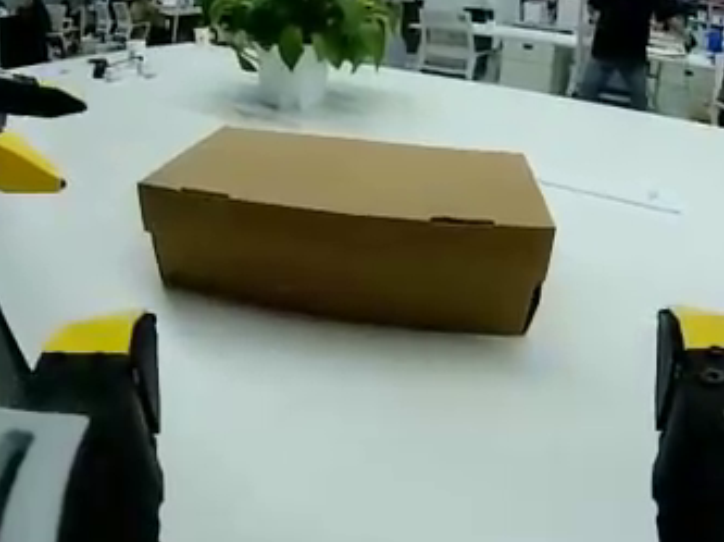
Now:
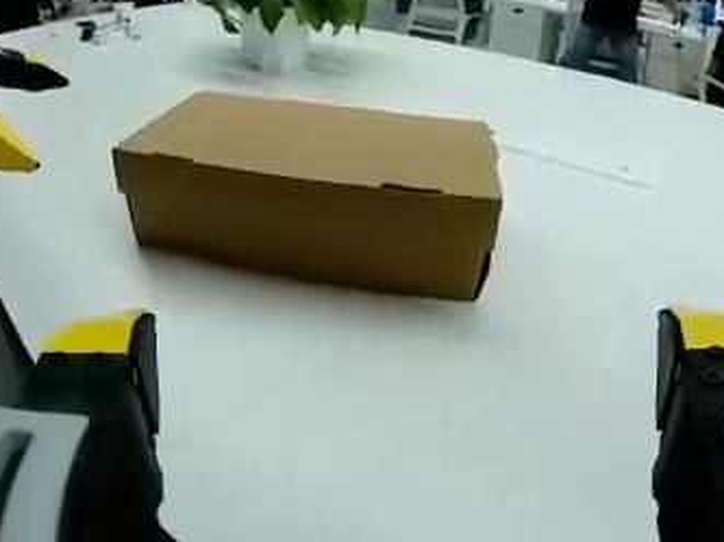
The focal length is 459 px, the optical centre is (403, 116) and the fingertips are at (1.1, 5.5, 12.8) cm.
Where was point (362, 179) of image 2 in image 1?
[409, 212]
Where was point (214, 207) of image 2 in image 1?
[248, 245]
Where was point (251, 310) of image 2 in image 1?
[287, 351]
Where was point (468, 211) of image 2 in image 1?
[520, 242]
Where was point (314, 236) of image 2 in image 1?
[355, 273]
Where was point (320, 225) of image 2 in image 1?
[363, 261]
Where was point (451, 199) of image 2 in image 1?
[503, 230]
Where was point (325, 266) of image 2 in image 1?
[363, 304]
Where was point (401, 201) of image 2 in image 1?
[449, 234]
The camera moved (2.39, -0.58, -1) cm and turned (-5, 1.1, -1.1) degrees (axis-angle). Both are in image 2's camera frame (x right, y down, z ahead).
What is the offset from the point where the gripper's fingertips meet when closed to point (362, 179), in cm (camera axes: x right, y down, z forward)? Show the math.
Same point in image 1: (409, 212)
Lens distortion: small
With the camera's turn undone = (409, 212) rotated by (5, -1.1, 1.1) degrees = (399, 171)
Disparity in x = 399 - 362 = 37 px
Pixels from centre = 399 - 403 = -4 px
Depth = (focal length × move right - pixels from centre × move ahead) / disparity = (459 × 2.39 - (-4) × (-1)) / 37 = (1097.01 - 4) / 37 = 1093.01 / 37 = 29.5 cm
Right of the camera = (x - centre x) × depth / focal length = (362 - 403) × 29.5 / 459 = -2.6 cm
Down from the camera = (y - centre y) × depth / focal length = (179 - 116) × 29.5 / 459 = 4.0 cm
From the fingertips = (right, down, depth) - fingertips = (-2.6, 4.0, 29.5) - (1.1, 5.5, 12.8) = (-3.7, -1.5, 16.7) cm
Would the fingertips close on that exact spot? no
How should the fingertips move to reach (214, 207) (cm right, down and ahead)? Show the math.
Same point in image 1: (248, 245)
Lens distortion: too large to triangulate
Estimated depth ≈ 31.8 cm
Right of the camera ≈ -14.2 cm
Down from the camera ≈ 6.8 cm
From the fingertips = (right, down, depth) - fingertips = (-14.2, 6.8, 31.8) - (1.1, 5.5, 12.8) = (-15.3, 1.3, 19.0) cm
Would the fingertips close on that exact spot? no
